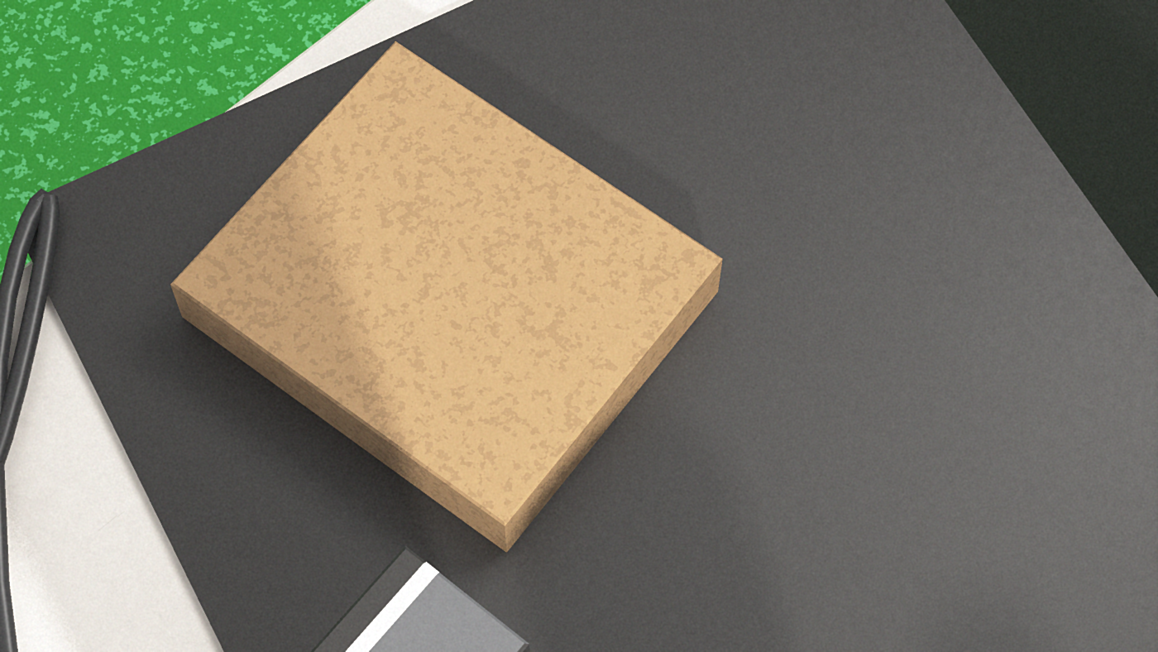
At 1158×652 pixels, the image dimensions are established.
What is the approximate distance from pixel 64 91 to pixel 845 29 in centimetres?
88.7

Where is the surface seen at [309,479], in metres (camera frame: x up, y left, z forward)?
(-0.049, 0.086, 0.721)

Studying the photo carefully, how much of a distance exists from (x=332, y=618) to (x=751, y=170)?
208 millimetres

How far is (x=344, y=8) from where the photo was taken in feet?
5.206

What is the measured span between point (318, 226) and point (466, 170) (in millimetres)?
51

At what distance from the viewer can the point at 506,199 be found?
0.735m

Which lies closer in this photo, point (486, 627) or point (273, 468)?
point (486, 627)

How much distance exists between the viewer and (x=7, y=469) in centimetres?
72.5

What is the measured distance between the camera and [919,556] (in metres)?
0.712

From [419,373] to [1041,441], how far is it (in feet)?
0.658

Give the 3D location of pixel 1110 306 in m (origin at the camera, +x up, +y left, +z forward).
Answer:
(0.006, -0.175, 0.748)

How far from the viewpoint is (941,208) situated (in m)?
0.764

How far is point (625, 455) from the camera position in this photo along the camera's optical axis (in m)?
0.725

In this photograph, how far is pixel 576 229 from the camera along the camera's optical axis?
2.396ft

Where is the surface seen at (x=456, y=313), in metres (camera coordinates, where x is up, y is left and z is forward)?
(0.004, 0.039, 0.717)

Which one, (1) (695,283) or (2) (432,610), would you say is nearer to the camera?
(2) (432,610)

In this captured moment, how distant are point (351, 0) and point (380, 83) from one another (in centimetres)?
85.5

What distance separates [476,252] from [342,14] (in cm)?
89.0

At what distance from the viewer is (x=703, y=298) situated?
0.737 m

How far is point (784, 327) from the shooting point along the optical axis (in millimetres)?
745
